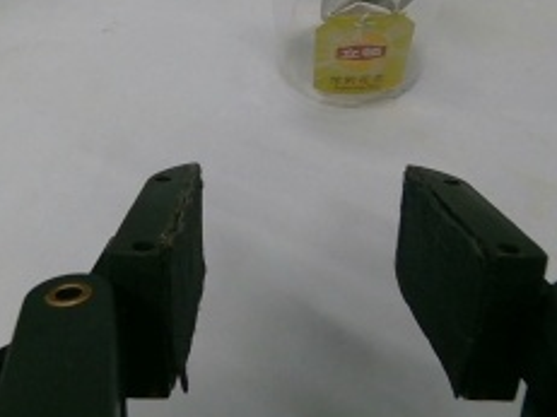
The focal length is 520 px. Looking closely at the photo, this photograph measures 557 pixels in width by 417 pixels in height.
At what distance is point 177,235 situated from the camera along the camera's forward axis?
8.1cm

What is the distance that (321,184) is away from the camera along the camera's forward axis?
0.150 metres

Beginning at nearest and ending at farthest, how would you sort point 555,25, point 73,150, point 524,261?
point 524,261 < point 73,150 < point 555,25

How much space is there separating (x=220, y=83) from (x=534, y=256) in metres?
0.130

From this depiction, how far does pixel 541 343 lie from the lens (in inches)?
2.82

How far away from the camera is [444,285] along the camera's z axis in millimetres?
85

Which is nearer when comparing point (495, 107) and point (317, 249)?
point (317, 249)

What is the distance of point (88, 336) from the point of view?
0.062 metres

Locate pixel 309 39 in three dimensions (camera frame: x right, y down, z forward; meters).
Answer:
(0.009, -0.051, 0.155)

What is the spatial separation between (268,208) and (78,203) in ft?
0.182

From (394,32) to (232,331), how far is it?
3.67 inches

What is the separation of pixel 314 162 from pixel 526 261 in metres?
0.089

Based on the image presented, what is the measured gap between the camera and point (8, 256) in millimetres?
140

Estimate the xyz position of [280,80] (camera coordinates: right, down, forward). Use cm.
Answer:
(0.1, -4.4, 17.8)

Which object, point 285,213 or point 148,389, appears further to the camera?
point 285,213

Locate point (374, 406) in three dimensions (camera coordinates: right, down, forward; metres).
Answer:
(0.020, 0.042, 0.114)

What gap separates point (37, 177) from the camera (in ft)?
0.514

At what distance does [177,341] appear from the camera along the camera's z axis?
0.259 feet

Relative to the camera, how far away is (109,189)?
15.2 centimetres

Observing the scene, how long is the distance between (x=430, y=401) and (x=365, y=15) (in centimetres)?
9.9

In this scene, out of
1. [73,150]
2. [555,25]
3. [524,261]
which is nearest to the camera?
[524,261]

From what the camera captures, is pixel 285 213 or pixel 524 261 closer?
pixel 524 261

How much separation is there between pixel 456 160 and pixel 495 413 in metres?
0.071
